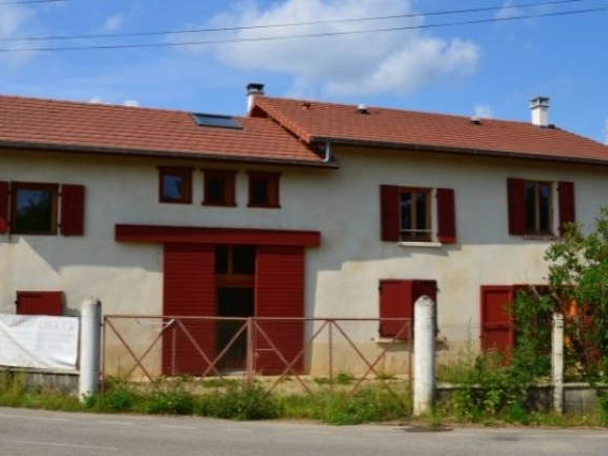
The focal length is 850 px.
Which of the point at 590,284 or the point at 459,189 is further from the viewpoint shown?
the point at 459,189

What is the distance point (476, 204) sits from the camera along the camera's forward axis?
20.8 m

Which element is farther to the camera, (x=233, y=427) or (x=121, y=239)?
(x=121, y=239)

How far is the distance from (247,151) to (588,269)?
7808 millimetres

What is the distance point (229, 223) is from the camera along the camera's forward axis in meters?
18.5

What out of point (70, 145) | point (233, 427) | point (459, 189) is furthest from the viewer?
point (459, 189)

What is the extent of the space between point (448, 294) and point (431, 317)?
7219mm

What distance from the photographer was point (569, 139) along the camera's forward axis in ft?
79.0

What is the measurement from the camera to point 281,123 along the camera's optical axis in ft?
69.7

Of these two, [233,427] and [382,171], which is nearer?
[233,427]

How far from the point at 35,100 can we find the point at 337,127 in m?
7.11

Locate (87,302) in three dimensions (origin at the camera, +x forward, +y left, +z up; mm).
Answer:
(13747, 3514, -1214)

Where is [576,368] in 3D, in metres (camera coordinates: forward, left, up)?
(14.17, -4.50, -2.32)

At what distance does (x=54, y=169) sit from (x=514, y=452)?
11.1 m

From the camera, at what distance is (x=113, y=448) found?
386 inches

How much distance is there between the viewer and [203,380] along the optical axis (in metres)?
14.3

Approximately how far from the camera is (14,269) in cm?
1690

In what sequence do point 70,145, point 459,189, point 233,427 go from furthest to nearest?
point 459,189, point 70,145, point 233,427

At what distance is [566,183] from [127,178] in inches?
436

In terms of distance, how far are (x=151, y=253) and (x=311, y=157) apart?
4.17 metres

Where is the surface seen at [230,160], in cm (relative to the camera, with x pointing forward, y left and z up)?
(1828, 157, 145)

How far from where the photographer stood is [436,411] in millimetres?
13155

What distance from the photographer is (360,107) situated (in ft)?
75.8
